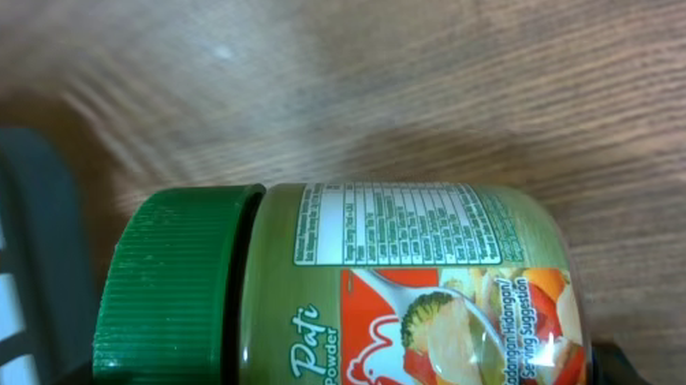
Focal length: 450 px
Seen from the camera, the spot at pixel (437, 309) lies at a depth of 7.2 centimeters.
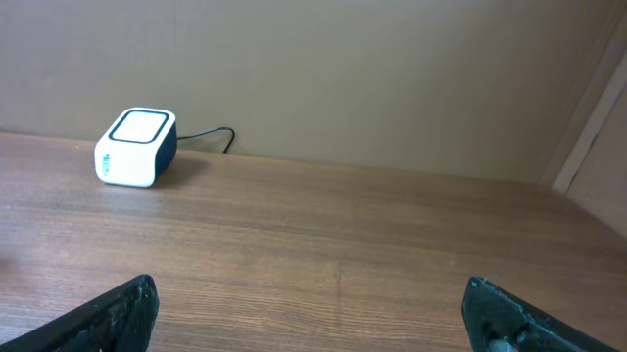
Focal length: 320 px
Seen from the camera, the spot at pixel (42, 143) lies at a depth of 57.8 centimeters.
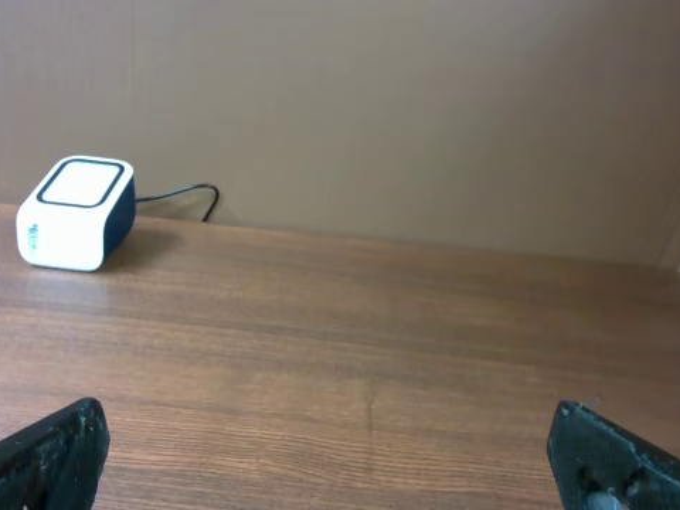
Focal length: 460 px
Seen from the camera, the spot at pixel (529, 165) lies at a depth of 60.9 centimeters.
